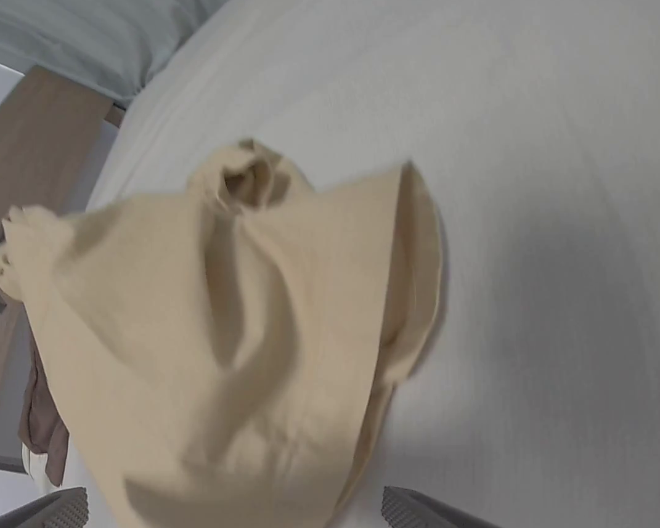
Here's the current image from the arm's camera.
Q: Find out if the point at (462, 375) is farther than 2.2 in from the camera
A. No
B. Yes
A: B
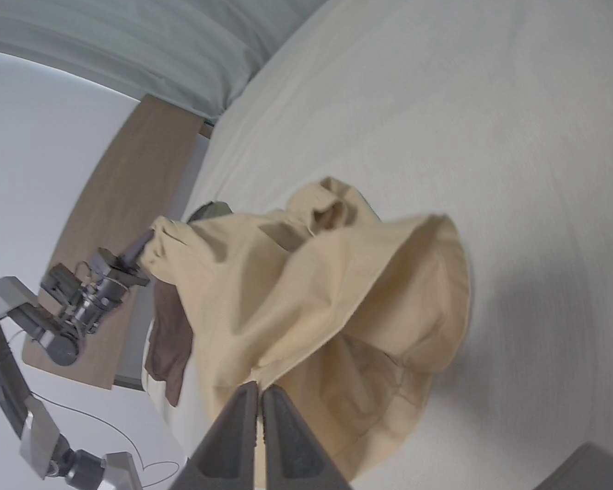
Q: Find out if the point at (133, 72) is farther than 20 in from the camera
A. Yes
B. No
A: A
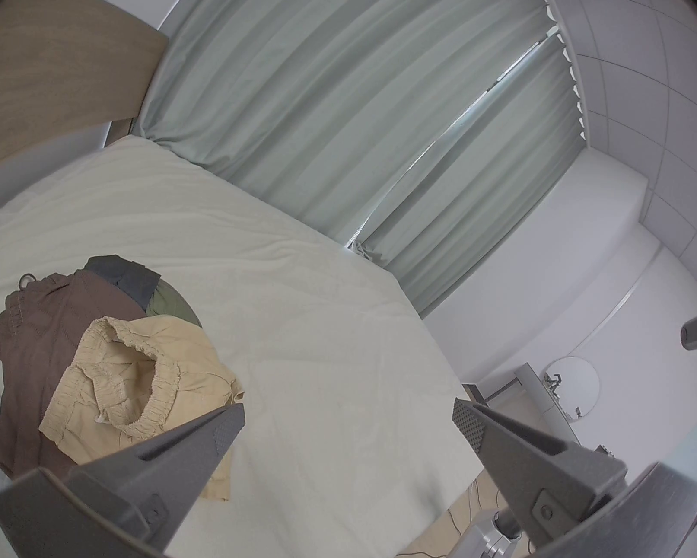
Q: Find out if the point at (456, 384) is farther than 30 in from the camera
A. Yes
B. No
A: A
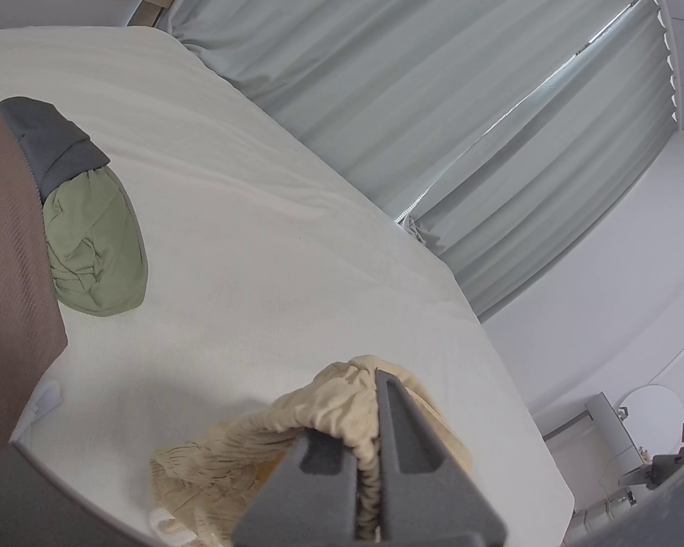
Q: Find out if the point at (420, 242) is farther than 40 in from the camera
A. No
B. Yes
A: B
